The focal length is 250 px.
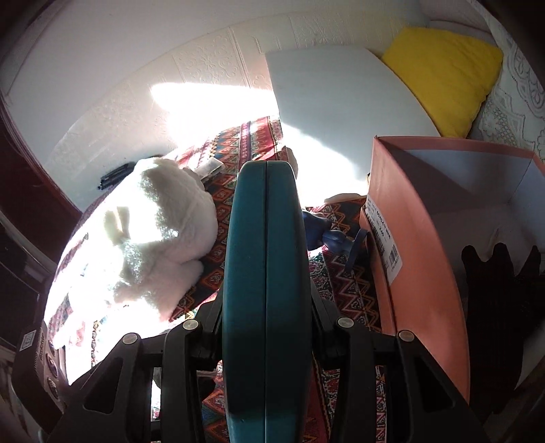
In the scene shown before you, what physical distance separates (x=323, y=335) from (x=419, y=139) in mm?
193

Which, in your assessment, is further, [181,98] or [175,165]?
[181,98]

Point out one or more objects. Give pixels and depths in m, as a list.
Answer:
- patterned cloth (340, 283): 0.225 m

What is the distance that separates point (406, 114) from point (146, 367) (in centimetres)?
47.8

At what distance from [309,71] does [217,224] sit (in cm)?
41.0

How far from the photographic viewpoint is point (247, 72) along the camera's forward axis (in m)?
0.48

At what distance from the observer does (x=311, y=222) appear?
0.803 feet

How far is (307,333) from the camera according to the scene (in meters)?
0.06

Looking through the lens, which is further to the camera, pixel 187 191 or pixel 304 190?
pixel 304 190

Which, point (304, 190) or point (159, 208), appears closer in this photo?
point (159, 208)

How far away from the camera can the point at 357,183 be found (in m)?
0.29

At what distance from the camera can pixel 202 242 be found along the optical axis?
0.878ft

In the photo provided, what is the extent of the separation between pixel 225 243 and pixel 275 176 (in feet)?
0.74

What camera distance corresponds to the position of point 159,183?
8.84 inches

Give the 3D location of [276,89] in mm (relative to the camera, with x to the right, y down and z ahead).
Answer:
(22, -304, 377)

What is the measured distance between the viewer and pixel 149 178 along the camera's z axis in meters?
0.23

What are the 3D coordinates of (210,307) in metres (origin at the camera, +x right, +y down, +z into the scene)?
(-0.023, 0.031, 0.079)

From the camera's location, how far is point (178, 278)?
9.83 inches
